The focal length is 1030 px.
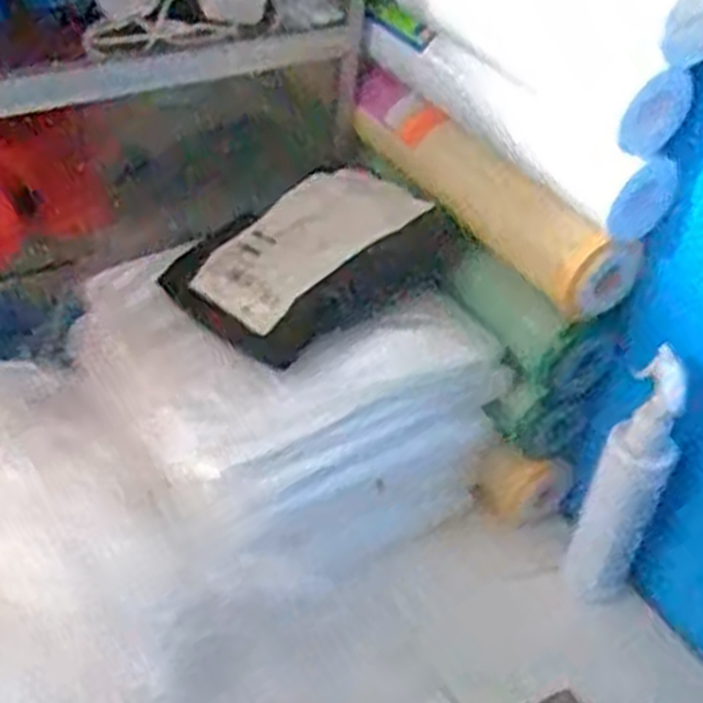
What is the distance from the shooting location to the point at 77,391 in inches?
29.27

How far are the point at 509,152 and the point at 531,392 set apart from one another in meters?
0.200

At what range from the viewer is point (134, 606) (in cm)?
61.6

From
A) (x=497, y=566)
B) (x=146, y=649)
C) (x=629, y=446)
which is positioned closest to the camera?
(x=146, y=649)

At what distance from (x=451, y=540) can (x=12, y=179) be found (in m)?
0.456

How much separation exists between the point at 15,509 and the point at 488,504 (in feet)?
1.318

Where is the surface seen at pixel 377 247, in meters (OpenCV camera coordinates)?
(0.020, -0.078, 0.775)

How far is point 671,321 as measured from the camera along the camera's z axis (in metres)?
0.751

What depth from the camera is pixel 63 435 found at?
2.297ft

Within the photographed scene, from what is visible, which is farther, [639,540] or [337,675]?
[639,540]

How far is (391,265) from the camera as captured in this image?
2.549 feet

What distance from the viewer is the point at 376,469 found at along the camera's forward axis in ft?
2.507

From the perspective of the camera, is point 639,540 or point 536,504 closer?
point 639,540

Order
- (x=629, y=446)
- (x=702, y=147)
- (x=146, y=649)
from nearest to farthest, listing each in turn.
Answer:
(x=146, y=649)
(x=702, y=147)
(x=629, y=446)

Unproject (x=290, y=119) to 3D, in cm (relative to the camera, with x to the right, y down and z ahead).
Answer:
(-5.3, -20.0, 89.4)

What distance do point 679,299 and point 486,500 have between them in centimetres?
24.0

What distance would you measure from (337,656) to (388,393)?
19.1 cm

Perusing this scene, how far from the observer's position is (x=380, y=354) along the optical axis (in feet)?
2.490

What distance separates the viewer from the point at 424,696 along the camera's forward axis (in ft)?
2.503

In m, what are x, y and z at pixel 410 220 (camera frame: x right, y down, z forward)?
(0.045, -0.101, 0.800)

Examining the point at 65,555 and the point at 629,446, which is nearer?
the point at 65,555

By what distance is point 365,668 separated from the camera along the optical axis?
72.9cm

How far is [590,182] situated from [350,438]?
295 millimetres
